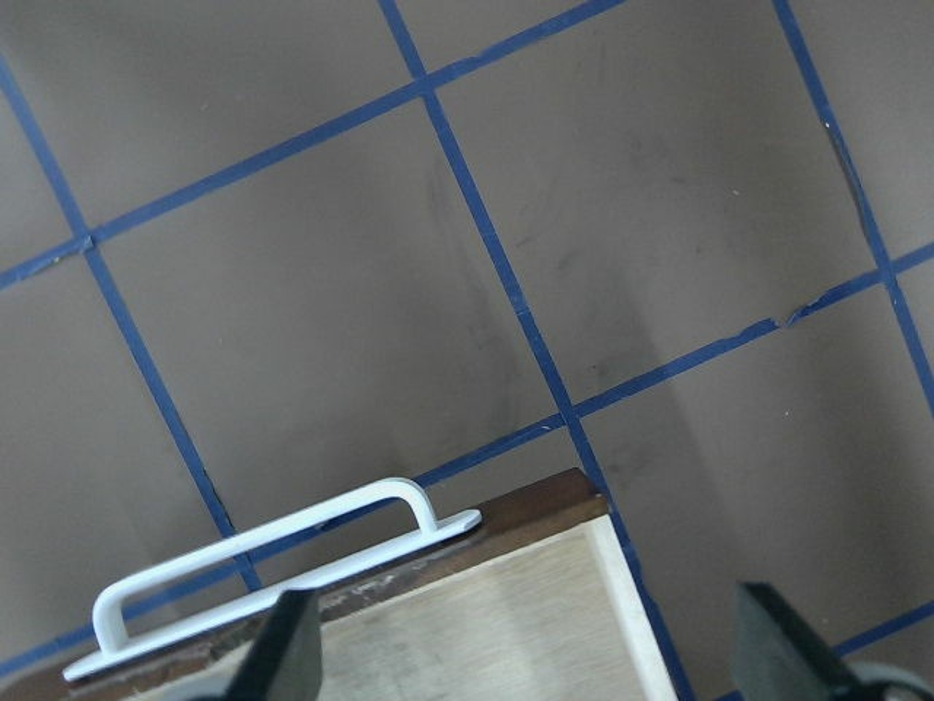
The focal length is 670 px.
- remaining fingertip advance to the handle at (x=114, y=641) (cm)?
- I'd say 14 centimetres.
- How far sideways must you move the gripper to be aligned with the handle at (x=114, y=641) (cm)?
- About 17 centimetres to the left, I think.
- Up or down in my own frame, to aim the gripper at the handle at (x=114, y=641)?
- Move down.
